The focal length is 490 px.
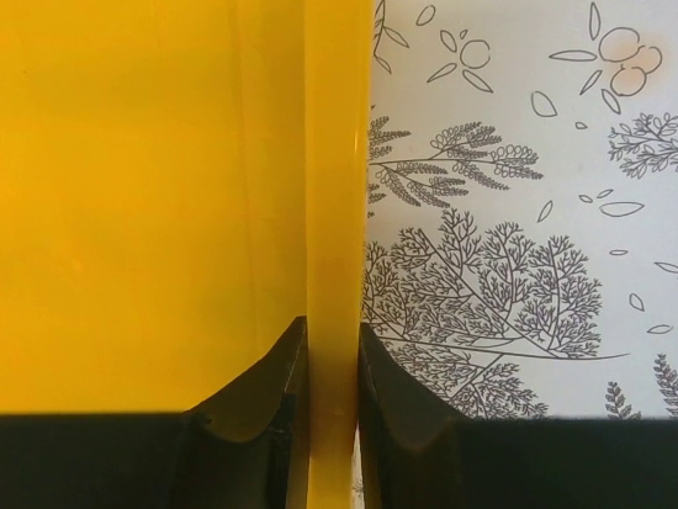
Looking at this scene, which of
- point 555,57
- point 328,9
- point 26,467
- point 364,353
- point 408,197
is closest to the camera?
point 26,467

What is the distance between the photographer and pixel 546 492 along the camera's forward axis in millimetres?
29

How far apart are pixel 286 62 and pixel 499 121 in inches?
2.53

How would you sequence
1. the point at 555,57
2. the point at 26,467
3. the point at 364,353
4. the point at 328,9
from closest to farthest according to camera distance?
the point at 26,467
the point at 328,9
the point at 364,353
the point at 555,57

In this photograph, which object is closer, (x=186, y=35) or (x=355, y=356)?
(x=355, y=356)

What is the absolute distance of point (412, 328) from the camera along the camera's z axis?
17.8 cm

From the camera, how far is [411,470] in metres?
0.044

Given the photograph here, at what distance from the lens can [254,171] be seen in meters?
0.152

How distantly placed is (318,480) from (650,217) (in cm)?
12.1

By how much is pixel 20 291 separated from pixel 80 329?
0.025 meters

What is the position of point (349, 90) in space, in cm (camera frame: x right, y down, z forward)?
(0.2, -3.1, 9.4)

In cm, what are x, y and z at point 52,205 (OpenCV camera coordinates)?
(-9.4, -1.6, 15.7)

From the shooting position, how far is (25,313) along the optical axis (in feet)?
0.581

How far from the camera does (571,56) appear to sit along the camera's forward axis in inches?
5.23

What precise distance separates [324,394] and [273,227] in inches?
2.52

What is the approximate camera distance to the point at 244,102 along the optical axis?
14.3 centimetres

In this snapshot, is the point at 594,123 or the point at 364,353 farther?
the point at 594,123

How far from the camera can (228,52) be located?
0.137 meters

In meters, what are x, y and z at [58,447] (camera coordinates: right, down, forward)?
(-0.018, 0.013, 0.031)

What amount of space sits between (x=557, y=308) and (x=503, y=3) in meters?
0.095

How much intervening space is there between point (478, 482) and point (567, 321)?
14.8cm

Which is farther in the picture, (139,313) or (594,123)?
(139,313)

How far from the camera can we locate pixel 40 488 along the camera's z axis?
29mm
